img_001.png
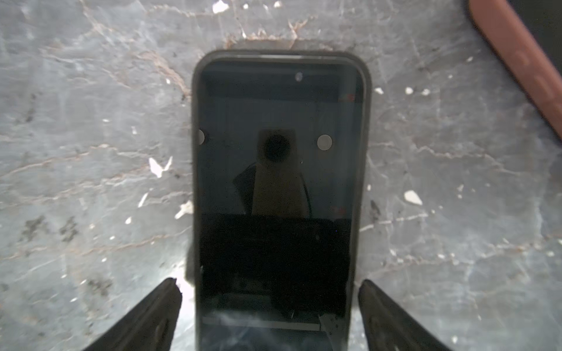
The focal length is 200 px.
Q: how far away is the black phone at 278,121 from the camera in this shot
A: 91 mm
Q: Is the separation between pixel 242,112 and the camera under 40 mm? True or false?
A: false
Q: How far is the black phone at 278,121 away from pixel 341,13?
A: 52 mm
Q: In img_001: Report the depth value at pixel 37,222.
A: 100 mm
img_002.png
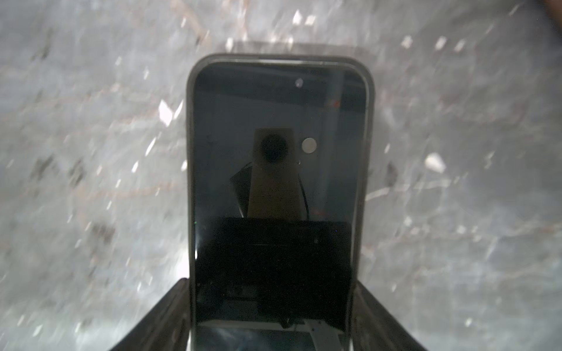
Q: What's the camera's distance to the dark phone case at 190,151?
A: 85 mm
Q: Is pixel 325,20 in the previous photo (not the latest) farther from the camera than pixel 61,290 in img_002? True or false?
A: false
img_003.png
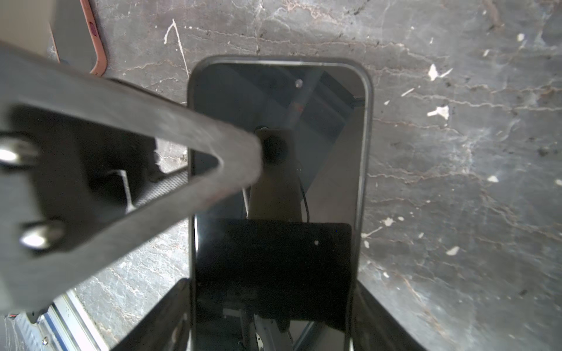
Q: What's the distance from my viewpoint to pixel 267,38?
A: 166 mm
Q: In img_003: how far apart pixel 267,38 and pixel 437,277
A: 201 mm
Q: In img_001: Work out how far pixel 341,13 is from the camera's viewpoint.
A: 86 mm
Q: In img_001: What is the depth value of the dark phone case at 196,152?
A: 94 mm
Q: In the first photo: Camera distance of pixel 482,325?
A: 100 mm
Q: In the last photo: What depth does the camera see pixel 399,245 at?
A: 128 mm
